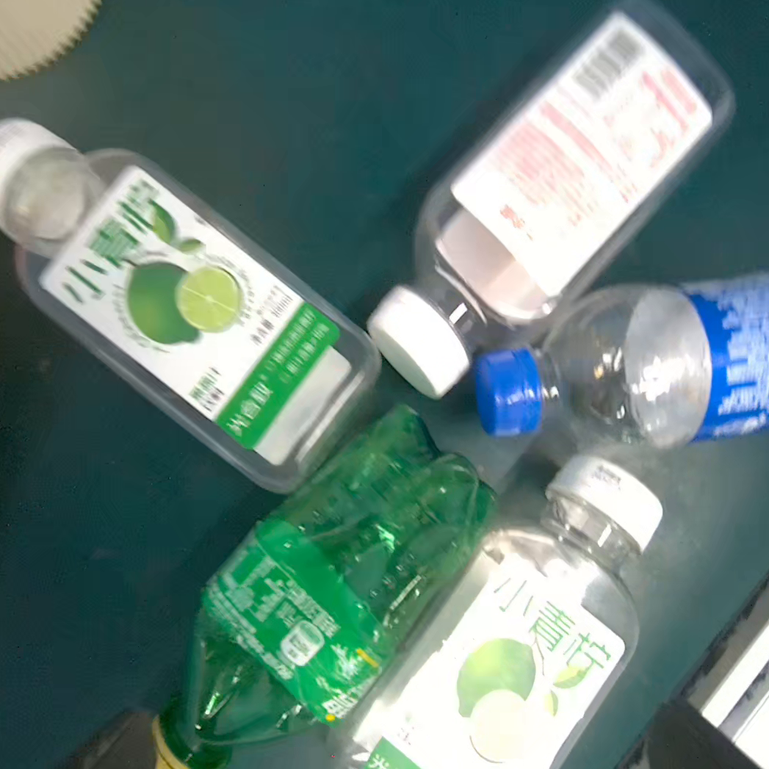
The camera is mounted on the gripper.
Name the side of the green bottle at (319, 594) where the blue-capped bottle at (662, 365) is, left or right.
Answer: Right.
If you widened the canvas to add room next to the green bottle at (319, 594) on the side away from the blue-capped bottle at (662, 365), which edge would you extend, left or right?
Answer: Left.
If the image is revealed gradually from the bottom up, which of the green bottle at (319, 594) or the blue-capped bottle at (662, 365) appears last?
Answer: The blue-capped bottle.
